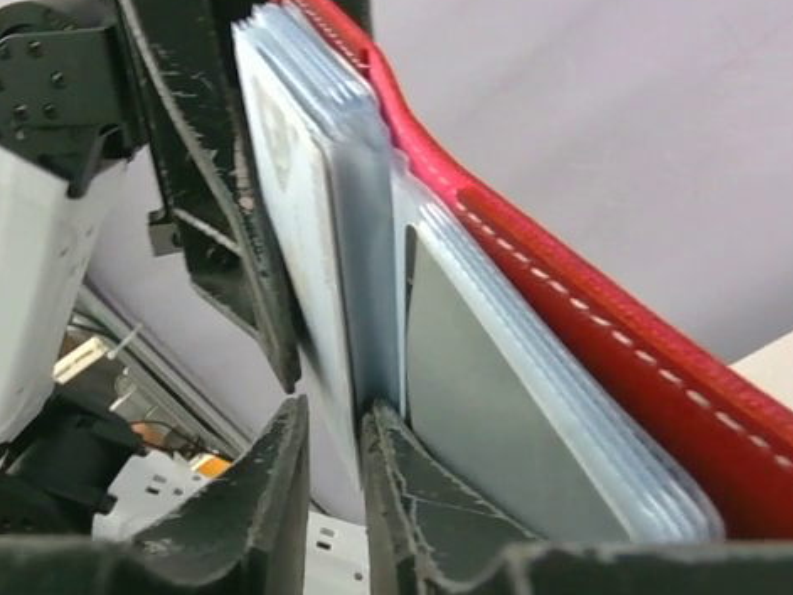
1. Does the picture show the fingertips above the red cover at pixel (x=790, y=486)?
yes
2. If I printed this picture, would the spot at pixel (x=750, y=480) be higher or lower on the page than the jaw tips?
lower
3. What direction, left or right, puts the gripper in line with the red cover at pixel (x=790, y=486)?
right
